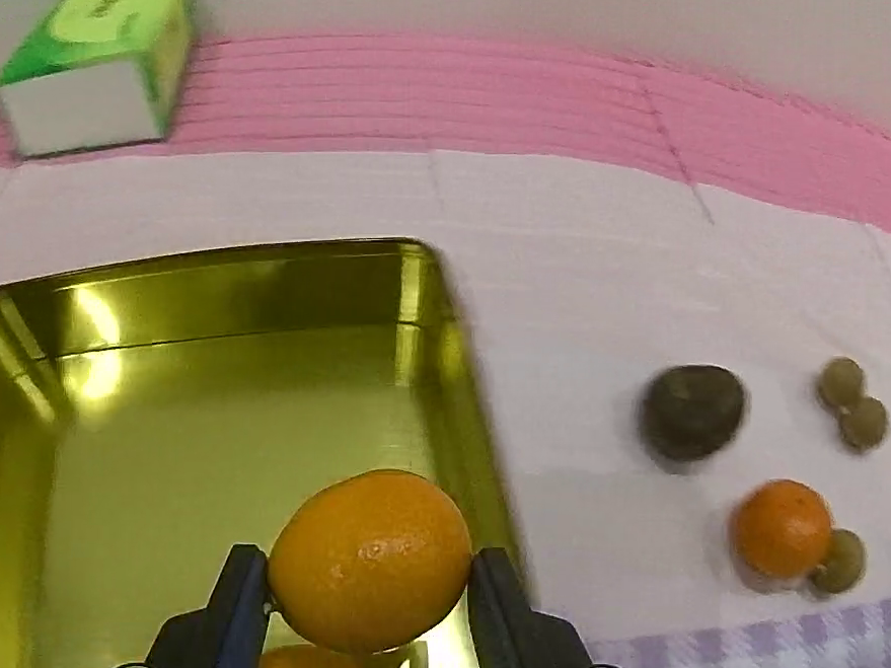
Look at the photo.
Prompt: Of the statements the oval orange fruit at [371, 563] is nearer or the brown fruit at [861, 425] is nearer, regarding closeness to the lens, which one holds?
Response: the oval orange fruit is nearer

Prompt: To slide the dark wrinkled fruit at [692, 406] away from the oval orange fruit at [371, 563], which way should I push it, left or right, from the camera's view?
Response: right

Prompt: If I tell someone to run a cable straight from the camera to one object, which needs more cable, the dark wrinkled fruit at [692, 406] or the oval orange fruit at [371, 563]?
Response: the dark wrinkled fruit

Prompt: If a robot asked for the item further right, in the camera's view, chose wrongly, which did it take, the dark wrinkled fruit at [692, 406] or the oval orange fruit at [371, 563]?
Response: the oval orange fruit

